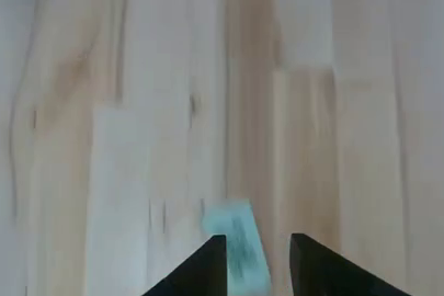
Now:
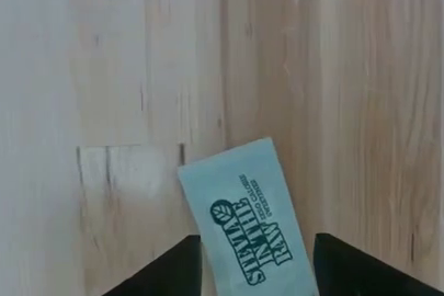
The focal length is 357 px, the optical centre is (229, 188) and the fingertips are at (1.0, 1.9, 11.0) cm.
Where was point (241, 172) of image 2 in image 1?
[234, 220]
